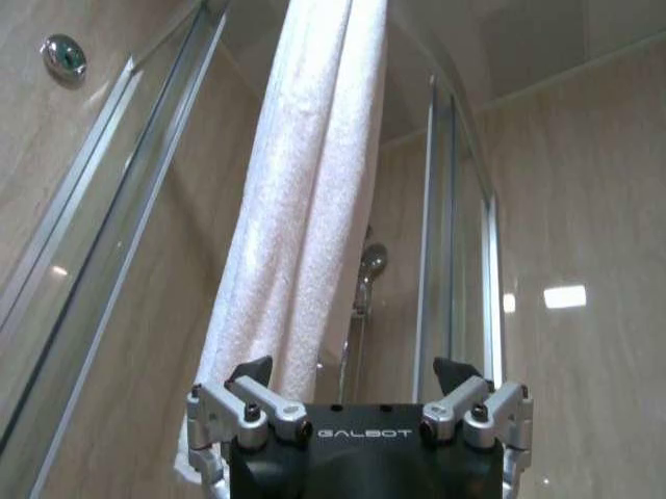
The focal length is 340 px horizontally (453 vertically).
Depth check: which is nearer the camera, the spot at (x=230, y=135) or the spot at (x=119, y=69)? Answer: spot at (x=119, y=69)
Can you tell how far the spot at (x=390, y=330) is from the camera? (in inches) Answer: 42.6
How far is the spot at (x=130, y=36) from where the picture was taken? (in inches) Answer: 41.2
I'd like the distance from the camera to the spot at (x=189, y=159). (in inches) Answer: 45.6
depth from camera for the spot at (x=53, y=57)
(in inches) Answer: 34.2
